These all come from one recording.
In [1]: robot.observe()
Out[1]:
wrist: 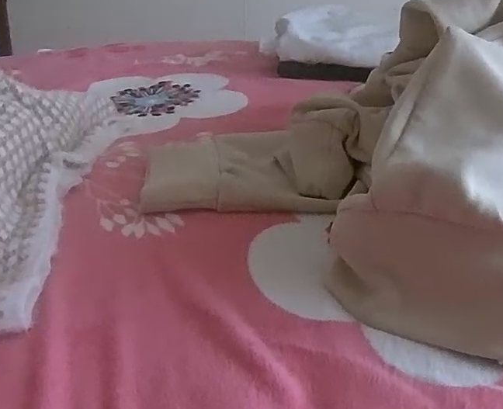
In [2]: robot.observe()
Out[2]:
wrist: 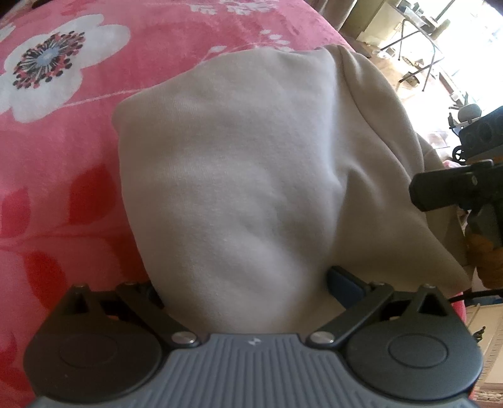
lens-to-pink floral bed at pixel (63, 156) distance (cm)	14.7
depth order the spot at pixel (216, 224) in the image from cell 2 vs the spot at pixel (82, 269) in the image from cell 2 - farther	spot at pixel (82, 269) in the image from cell 2
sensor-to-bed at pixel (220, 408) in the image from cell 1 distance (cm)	30.9
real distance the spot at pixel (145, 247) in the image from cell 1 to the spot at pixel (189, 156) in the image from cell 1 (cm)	12.8
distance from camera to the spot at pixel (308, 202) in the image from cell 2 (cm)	12.4
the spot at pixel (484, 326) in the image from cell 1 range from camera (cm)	33.1
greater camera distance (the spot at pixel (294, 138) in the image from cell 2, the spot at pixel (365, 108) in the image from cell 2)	spot at pixel (365, 108) in the image from cell 2
